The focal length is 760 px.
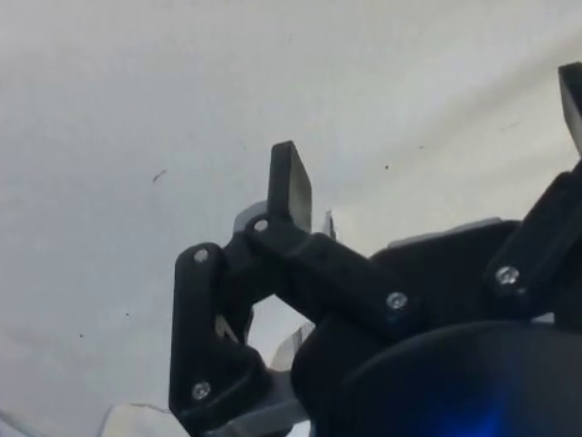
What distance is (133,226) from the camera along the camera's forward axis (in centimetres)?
69.5

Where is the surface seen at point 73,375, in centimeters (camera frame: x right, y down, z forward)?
(-22.9, 16.5, 81.5)

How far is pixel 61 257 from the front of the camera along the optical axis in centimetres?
72.0

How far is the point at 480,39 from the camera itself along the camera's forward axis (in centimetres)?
57.7

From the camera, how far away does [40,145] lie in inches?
25.47

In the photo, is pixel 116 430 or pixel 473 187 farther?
pixel 116 430

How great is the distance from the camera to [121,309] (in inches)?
29.82

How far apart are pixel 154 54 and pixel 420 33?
204 mm

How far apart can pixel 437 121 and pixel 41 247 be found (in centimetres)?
37.7

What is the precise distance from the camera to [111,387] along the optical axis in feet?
2.708

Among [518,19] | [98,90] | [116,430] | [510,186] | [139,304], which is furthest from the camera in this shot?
[116,430]

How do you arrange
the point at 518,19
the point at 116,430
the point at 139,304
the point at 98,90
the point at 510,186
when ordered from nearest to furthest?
the point at 518,19 → the point at 98,90 → the point at 510,186 → the point at 139,304 → the point at 116,430

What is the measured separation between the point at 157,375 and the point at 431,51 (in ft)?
1.476

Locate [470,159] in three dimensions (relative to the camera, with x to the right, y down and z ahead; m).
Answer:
(0.152, -0.051, 0.640)

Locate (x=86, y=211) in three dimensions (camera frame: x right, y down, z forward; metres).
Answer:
(-0.181, -0.006, 0.687)

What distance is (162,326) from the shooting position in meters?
0.772

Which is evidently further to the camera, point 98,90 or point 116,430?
point 116,430

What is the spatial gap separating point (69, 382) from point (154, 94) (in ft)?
1.204

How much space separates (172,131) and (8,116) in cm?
13.1

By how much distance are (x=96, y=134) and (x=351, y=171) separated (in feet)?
0.704

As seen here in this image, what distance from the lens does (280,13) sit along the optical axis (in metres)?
0.570

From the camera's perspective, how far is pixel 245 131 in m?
0.632
